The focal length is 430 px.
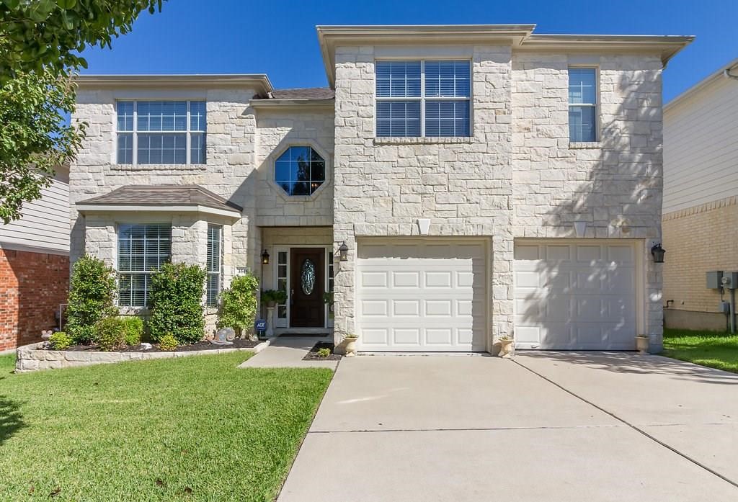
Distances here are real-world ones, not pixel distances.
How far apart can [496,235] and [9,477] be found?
24.9 ft

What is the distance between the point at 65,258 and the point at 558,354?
12931mm

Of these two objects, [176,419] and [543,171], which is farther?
[543,171]

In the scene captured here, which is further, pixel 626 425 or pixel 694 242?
pixel 694 242

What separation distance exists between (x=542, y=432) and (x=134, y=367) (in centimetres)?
674

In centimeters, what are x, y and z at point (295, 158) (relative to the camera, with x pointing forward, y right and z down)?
(1049, -181, -228)

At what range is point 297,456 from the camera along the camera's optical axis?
371 cm

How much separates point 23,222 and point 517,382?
41.2 ft

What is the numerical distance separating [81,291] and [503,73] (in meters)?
9.60

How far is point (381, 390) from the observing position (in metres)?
5.87

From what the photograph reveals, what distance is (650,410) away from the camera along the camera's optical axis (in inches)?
191

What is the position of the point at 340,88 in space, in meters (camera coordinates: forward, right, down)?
(8.49, -0.57, -3.22)

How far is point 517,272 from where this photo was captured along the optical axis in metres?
8.82

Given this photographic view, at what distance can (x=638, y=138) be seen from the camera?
865 cm

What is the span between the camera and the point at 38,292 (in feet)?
35.8

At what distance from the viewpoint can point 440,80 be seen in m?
8.58

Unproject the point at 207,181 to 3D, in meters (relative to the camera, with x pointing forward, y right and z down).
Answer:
(10.24, -3.88, -1.66)

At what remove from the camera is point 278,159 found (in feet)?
34.4

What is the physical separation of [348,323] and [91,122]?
25.9 feet

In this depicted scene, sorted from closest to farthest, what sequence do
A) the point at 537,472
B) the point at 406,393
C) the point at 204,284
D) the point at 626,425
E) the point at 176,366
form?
the point at 537,472 → the point at 626,425 → the point at 406,393 → the point at 176,366 → the point at 204,284

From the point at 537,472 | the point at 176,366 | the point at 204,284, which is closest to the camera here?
the point at 537,472

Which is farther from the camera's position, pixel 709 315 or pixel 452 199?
pixel 709 315

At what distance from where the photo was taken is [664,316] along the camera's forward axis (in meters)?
13.5
